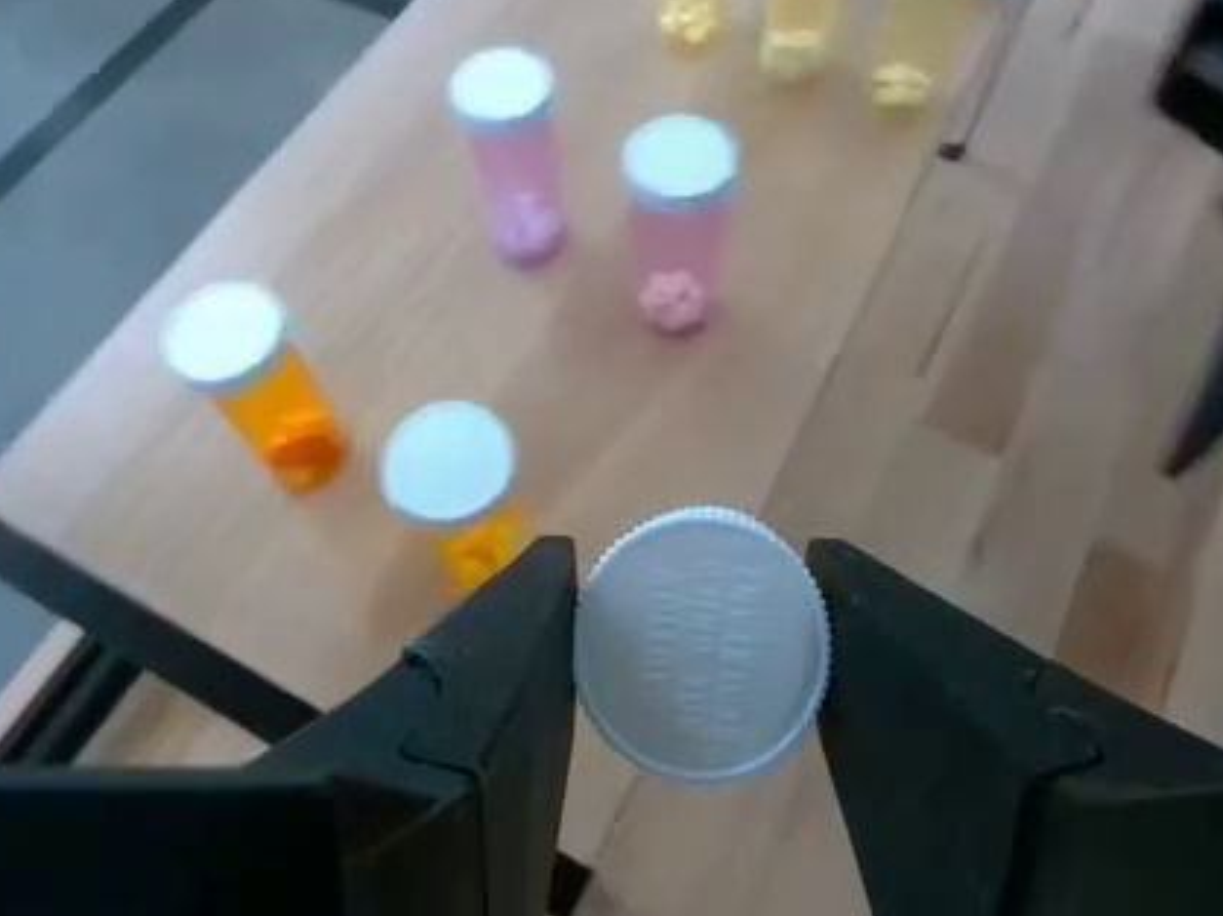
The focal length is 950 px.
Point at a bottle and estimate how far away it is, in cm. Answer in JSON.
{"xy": [697, 639], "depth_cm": 9.4}
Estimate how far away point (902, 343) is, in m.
0.44
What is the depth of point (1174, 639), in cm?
37.2
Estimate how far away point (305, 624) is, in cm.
23.7
